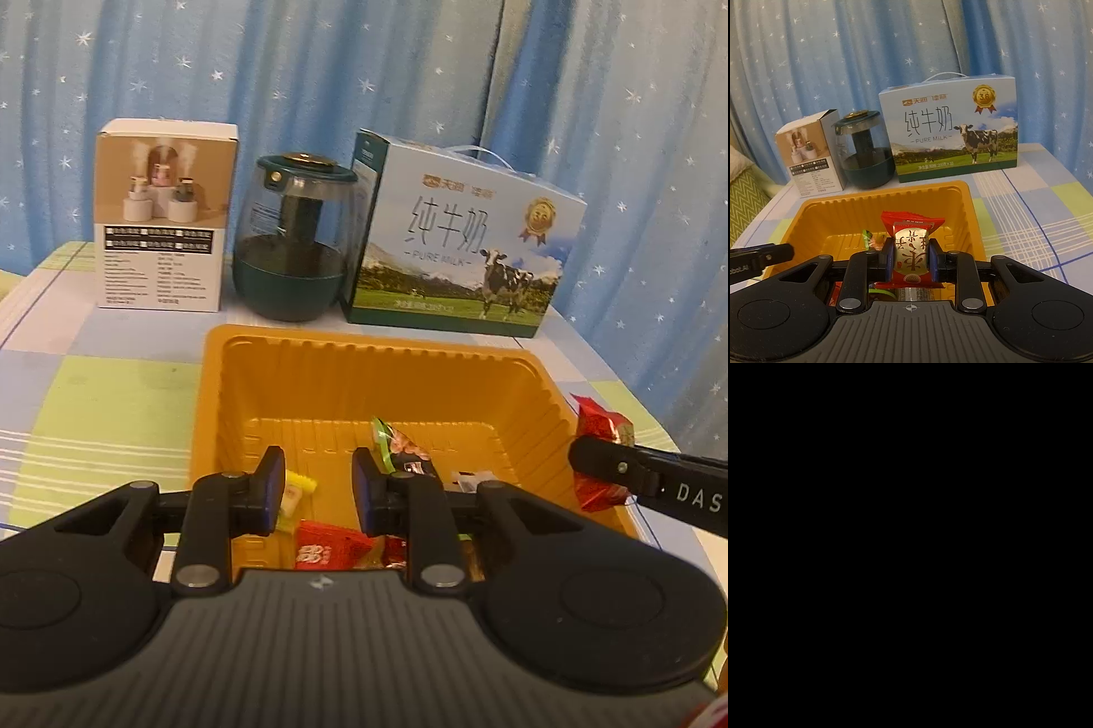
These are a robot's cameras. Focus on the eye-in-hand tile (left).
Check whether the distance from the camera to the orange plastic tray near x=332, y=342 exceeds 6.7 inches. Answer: Yes
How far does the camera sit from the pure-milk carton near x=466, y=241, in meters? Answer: From the viewpoint of this photo, the pure-milk carton near x=466, y=241 is 0.441 meters away.
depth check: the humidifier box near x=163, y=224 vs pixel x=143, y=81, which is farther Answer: Comparing the humidifier box near x=163, y=224 with pixel x=143, y=81, the object at greater depth is pixel x=143, y=81.
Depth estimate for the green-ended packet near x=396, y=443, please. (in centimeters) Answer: The green-ended packet near x=396, y=443 appears at a camera distance of 28.7 centimeters.
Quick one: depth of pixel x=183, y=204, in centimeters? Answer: Relative to the camera, pixel x=183, y=204 sits at a depth of 34.2 centimeters.
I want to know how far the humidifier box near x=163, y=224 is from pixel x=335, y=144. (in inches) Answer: The actual distance between the humidifier box near x=163, y=224 and pixel x=335, y=144 is close to 16.5 inches.
